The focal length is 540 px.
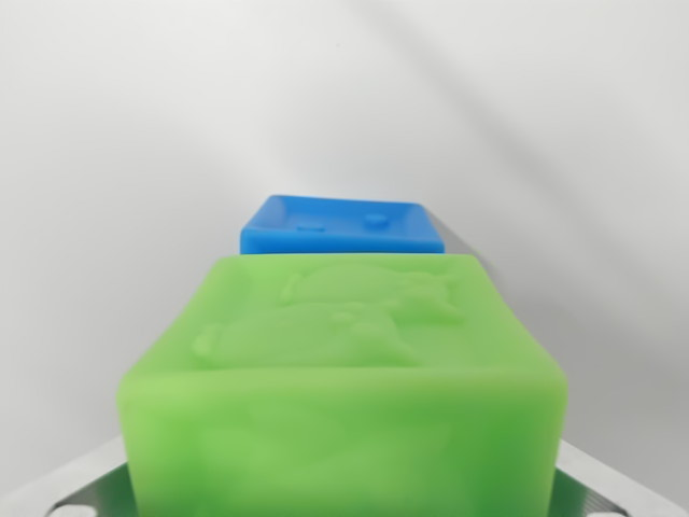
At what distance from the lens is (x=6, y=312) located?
0.638 ft

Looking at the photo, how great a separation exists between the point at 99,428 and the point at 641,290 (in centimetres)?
20.4

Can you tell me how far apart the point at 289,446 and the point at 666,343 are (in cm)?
17.6

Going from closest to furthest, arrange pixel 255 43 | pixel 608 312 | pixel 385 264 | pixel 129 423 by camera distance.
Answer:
pixel 129 423
pixel 385 264
pixel 255 43
pixel 608 312

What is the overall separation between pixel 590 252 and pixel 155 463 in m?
0.16

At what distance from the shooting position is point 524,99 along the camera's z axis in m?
0.18

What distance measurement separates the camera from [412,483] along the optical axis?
0.07m

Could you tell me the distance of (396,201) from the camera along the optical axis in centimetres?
18.3

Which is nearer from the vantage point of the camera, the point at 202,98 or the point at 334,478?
the point at 334,478

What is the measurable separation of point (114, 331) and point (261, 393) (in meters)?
0.15

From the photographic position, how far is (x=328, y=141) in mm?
179

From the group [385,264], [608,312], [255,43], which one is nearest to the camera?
[385,264]

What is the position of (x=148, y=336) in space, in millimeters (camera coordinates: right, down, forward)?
(-74, 27, 197)

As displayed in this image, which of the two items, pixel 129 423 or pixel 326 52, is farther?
pixel 326 52

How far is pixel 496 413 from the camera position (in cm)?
7.1

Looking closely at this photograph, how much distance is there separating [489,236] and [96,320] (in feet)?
0.46

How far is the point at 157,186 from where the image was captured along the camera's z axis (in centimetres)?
18.3

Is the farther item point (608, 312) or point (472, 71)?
point (608, 312)

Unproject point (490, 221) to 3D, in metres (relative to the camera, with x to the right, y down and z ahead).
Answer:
(0.047, -0.013, 0.186)

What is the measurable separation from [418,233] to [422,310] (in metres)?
0.07

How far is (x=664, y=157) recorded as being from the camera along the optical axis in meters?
0.18

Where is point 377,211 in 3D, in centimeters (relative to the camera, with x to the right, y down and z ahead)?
(0.8, -1.5, 17.3)

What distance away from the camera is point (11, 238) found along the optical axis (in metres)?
0.19
